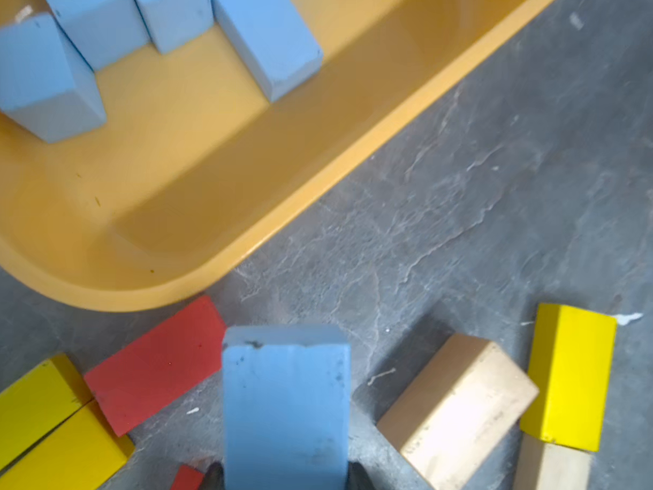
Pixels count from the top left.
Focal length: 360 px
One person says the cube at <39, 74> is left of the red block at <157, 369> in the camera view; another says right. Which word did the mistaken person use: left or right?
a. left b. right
b
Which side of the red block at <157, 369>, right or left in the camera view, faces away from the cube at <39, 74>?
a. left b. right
b
